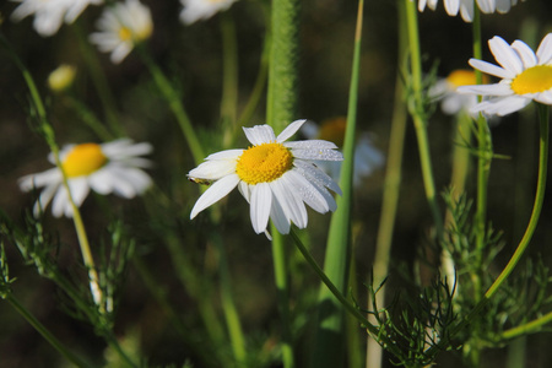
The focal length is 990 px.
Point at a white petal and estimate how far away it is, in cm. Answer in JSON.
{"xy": [310, 145], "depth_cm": 15.3}
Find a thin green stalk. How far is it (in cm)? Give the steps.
Location: (525, 234)
Endpoints: (434, 352), (547, 107)
Apparent span = √((547 − 434)² + (352 − 107)²) = 270 px
True span ≈ 3.9 cm
Depth = focal length × true span ÷ apparent span = 990 × 3.9 ÷ 270 = 14.3 cm
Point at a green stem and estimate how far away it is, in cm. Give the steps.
Location: (174, 106)
Endpoints: (141, 44), (203, 160)
Apparent span = √((203 − 141)² + (160 − 44)²) = 132 px
True span ≈ 3.2 cm
Depth = focal length × true span ÷ apparent span = 990 × 3.2 ÷ 132 = 24.0 cm
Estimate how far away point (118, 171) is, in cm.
24.0
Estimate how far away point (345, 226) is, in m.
0.175
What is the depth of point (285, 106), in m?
0.179
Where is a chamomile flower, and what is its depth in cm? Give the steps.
Location: (271, 177)
Endpoints: (190, 178), (329, 177)
Apparent span = √((329 − 190)² + (178 − 177)²) = 139 px
True span ≈ 2.1 cm
Depth = focal length × true span ÷ apparent span = 990 × 2.1 ÷ 139 = 15.0 cm
